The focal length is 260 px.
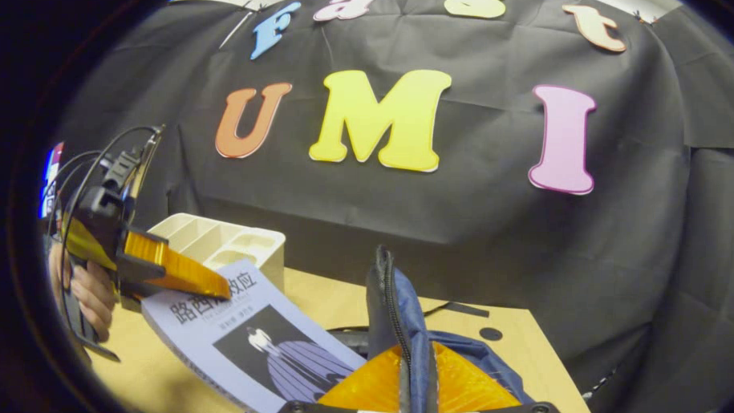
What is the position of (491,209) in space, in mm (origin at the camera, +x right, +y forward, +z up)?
(274, 540, 0)

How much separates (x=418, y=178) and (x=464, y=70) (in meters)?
0.353

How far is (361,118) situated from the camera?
66.0 centimetres

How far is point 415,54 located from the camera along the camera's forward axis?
2.015 ft

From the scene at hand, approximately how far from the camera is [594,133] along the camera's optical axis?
426mm

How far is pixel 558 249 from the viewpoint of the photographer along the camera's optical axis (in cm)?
49.2

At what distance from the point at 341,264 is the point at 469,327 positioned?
0.378 m

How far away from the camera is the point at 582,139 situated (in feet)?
1.430

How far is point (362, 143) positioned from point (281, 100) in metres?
0.358

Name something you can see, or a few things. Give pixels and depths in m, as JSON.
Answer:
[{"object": "bag", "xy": [421, 338], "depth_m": 0.119}]

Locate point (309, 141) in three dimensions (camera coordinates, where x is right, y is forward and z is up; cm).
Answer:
(-16.6, 71.5, 21.1)

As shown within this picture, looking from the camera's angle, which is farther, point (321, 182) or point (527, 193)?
point (321, 182)

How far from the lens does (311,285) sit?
0.664 meters

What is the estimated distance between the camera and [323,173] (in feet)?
2.282

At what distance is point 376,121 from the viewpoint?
0.645 m

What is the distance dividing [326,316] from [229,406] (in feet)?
1.058

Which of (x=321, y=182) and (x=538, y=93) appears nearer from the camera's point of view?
(x=538, y=93)
